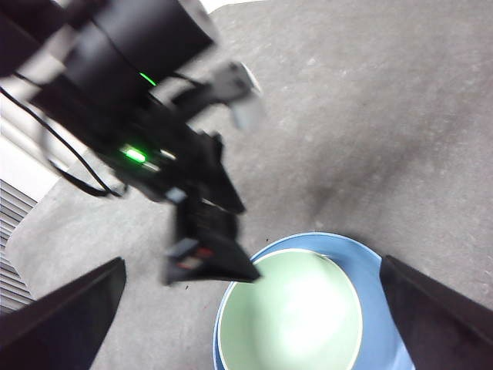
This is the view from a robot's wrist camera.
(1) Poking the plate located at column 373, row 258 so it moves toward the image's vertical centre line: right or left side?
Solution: right
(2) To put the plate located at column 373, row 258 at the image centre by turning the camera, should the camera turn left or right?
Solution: right
